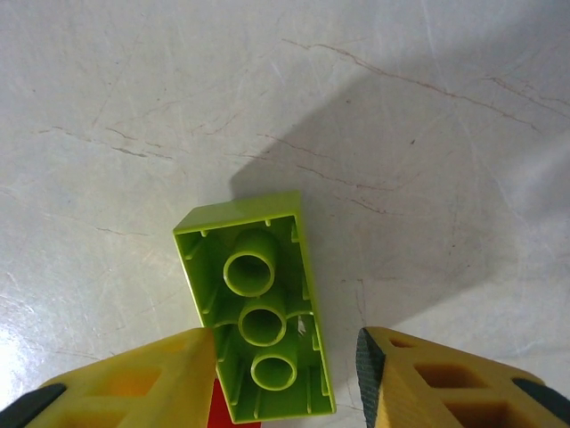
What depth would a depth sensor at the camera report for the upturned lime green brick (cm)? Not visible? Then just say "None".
9.2
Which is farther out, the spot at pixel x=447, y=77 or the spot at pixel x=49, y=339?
spot at pixel x=49, y=339
